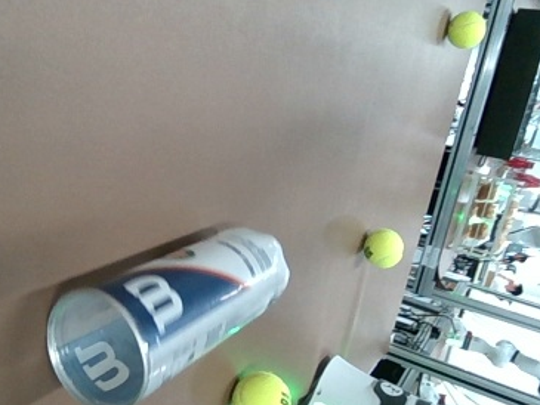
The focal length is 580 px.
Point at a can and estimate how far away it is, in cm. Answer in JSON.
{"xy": [122, 334], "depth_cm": 32.6}
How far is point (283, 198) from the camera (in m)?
0.614
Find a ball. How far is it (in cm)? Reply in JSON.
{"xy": [261, 393], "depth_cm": 63.2}
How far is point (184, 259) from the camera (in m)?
0.387
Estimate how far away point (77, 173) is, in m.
0.331
